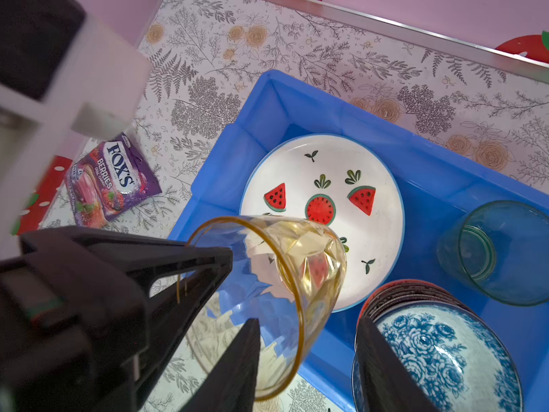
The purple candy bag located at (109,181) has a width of 6in.
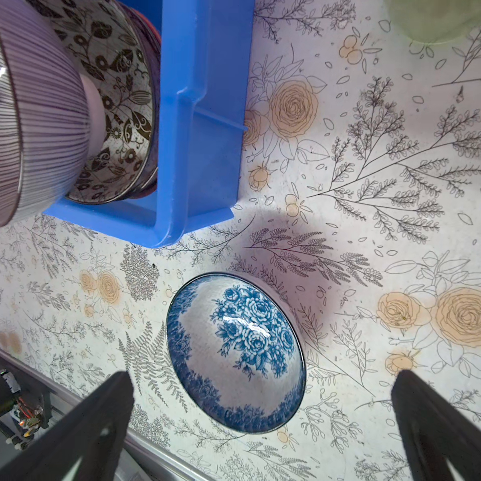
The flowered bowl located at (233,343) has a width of 4in.
